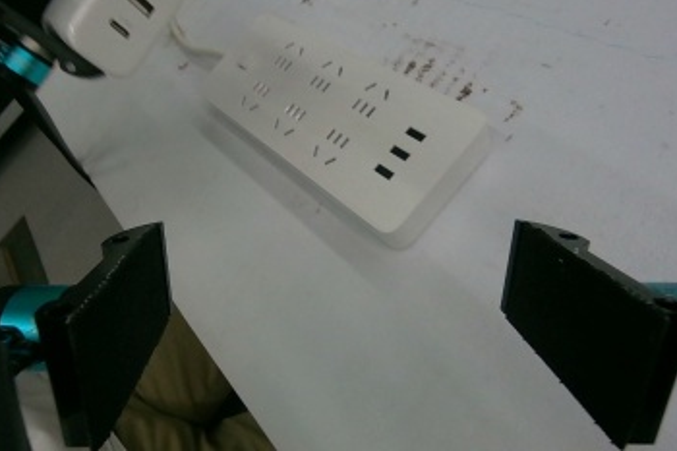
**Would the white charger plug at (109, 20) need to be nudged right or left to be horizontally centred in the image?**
right

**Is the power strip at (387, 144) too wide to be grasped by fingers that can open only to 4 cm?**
yes

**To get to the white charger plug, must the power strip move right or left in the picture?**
left

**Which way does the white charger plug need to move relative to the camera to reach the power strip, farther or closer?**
farther

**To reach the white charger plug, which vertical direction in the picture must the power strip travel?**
up

